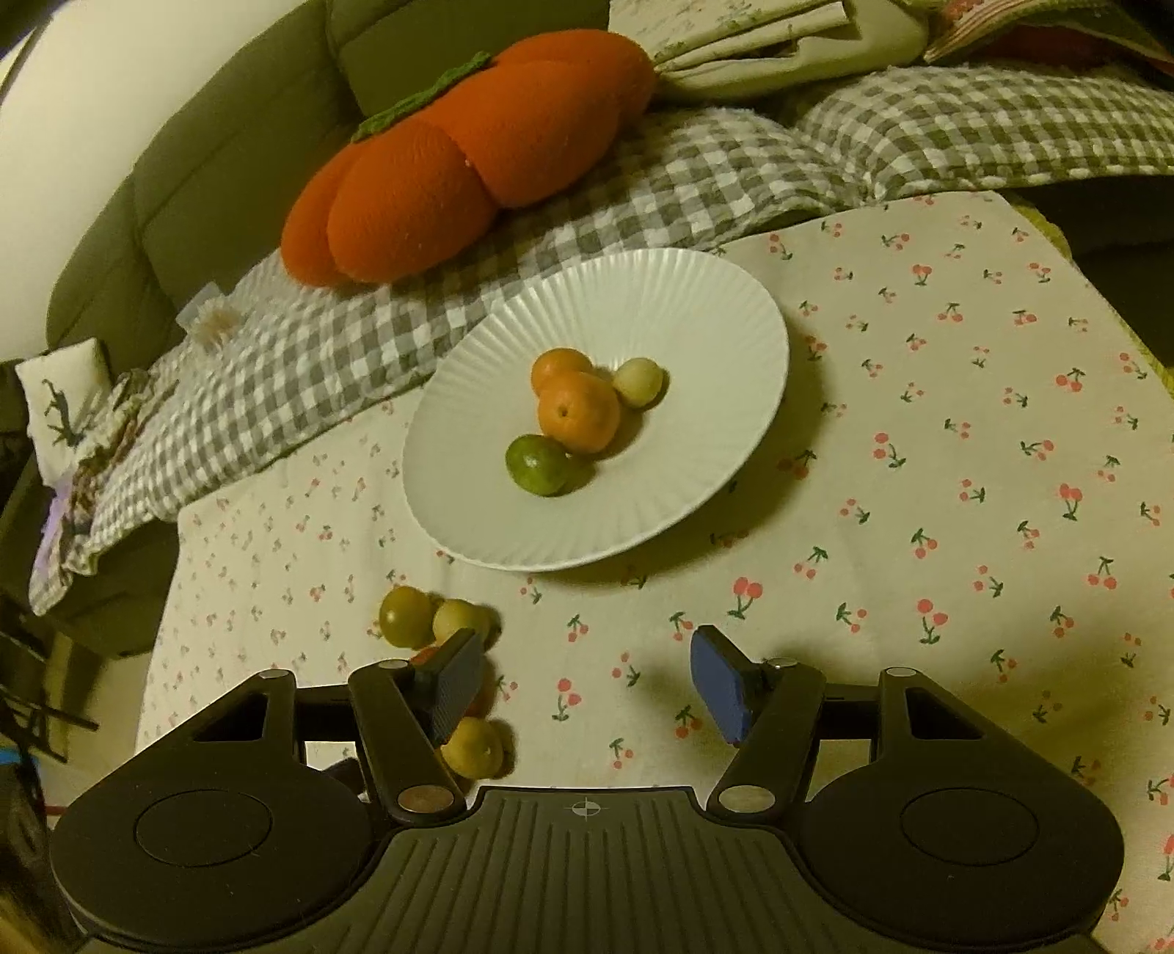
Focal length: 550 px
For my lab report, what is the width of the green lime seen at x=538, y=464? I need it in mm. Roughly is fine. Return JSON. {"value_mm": 34}
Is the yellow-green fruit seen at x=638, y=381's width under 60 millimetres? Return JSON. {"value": true}
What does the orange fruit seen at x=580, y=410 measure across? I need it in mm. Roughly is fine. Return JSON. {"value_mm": 43}
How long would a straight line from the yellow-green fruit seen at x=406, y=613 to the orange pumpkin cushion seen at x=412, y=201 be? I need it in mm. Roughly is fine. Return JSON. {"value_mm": 264}
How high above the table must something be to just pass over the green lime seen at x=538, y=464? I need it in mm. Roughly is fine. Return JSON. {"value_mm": 35}
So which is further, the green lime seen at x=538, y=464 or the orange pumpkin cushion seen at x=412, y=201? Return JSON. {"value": "orange pumpkin cushion"}
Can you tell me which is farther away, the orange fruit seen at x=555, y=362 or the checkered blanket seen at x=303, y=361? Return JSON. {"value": "checkered blanket"}
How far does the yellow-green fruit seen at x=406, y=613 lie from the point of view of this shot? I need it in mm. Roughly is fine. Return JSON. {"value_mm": 263}
